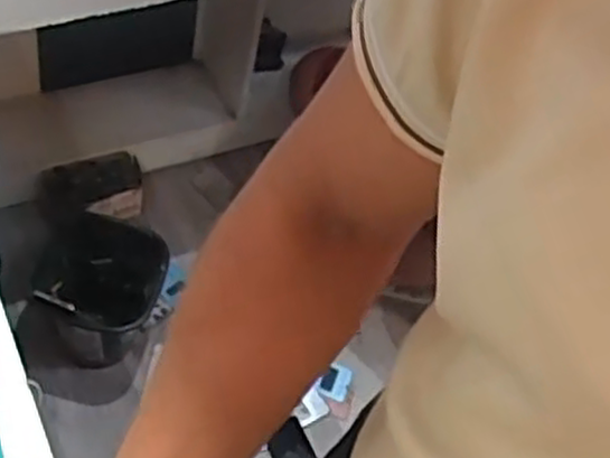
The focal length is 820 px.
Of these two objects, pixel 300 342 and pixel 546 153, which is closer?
pixel 546 153

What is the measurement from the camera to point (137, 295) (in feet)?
4.562

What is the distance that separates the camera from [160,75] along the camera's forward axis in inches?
69.98

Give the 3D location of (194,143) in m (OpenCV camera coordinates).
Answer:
(-0.234, -0.178, 1.701)

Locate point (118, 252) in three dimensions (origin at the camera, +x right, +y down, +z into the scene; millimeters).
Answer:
(-323, 41, 1387)

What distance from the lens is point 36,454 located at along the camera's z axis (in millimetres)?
556

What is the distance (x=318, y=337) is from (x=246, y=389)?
4.4cm

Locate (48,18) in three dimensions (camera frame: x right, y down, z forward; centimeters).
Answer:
(-31.6, -26.0, 97.0)

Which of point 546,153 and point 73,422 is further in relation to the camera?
point 73,422

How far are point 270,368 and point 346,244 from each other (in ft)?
0.242

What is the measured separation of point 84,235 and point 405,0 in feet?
3.818

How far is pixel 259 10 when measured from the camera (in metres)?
1.668

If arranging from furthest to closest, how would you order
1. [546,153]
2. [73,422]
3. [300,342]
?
[73,422] > [300,342] > [546,153]

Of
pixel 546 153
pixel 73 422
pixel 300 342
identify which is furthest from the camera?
pixel 73 422

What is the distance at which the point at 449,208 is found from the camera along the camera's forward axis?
26.6cm

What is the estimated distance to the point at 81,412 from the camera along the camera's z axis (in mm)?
1328

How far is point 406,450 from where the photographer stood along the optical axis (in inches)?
12.22

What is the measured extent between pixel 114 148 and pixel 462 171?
1.444m

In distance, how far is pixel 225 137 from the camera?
1.722m

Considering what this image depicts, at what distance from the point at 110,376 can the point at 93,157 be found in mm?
455

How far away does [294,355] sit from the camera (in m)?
0.412

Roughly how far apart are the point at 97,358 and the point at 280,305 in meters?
1.069
